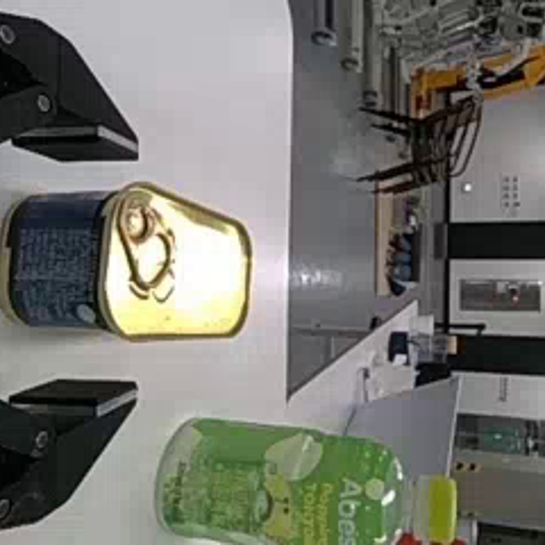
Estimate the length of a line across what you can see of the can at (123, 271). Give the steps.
Real size: about 5.0 cm
Endpoints: (123, 189), (123, 337)
Size in pixels = 337 - 189 = 148 px
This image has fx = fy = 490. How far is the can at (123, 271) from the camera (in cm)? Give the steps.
Depth = focal length * real size / size in pixels = 490 * 5.0 / 148 = 16.6 cm
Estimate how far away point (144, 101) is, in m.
0.245
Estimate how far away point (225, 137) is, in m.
0.323
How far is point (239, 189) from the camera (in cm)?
34.2
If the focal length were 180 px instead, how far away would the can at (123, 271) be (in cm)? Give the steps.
Depth = focal length * real size / size in pixels = 180 * 5.0 / 148 = 6.1 cm
